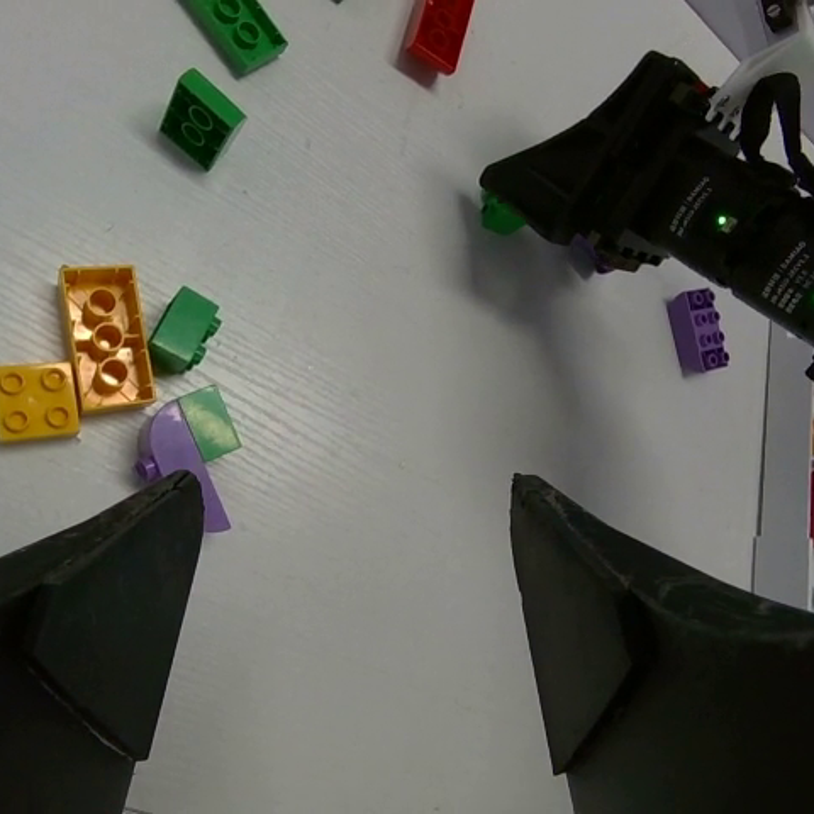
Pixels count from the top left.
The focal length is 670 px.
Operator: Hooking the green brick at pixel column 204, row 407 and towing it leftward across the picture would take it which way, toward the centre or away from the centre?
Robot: away from the centre
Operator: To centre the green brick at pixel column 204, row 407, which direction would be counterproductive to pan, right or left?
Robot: right
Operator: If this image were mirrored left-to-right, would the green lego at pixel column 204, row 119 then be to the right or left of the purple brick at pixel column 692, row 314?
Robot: right
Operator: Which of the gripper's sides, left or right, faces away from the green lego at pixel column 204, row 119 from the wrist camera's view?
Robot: right
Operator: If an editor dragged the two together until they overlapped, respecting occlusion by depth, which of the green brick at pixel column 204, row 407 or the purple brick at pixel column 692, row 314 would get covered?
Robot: the purple brick
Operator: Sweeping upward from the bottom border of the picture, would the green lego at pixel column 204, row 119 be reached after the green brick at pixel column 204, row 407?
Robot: yes
